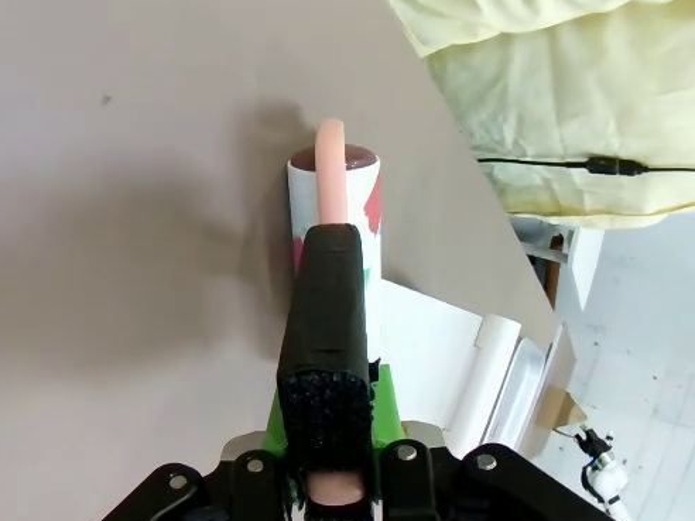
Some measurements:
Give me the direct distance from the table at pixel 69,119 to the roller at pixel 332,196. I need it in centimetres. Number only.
9.9
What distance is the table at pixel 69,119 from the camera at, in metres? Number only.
0.149
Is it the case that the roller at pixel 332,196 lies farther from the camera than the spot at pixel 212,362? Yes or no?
no
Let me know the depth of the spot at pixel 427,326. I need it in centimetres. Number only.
33.5
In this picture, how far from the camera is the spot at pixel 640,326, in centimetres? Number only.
348.7
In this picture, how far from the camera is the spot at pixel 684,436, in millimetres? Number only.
3088
